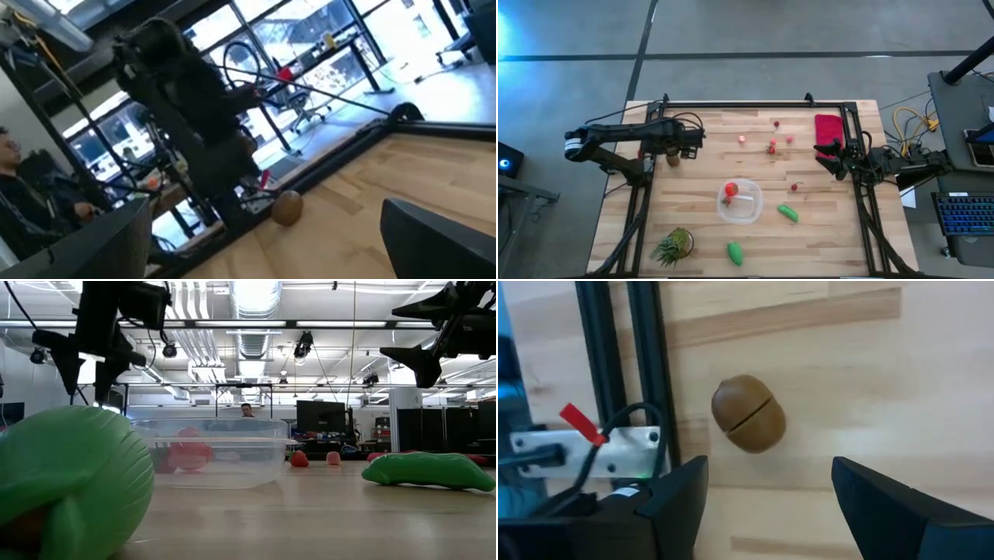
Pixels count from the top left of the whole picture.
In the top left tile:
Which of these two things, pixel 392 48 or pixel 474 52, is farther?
pixel 392 48

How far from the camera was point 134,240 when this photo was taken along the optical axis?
0.294ft

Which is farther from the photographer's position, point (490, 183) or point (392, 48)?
point (392, 48)

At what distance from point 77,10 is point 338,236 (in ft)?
12.49

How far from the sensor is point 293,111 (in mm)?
4257

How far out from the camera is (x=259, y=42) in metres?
4.20

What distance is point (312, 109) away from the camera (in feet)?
13.97

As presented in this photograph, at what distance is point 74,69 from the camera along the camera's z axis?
4045 millimetres

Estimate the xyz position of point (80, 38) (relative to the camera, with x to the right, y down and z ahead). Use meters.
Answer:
(-1.570, -0.949, 3.580)

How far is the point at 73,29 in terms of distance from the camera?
3.42 m

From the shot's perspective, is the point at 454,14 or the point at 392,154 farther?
the point at 454,14

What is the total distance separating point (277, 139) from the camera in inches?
167.45

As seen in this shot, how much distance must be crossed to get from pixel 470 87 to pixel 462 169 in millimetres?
2984

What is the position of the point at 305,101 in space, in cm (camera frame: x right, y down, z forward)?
(63.1, -41.3, 425.0)

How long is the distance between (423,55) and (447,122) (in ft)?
12.58

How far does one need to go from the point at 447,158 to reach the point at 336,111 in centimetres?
384.8

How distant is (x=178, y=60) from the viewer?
20.12 inches

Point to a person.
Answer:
[0,156]
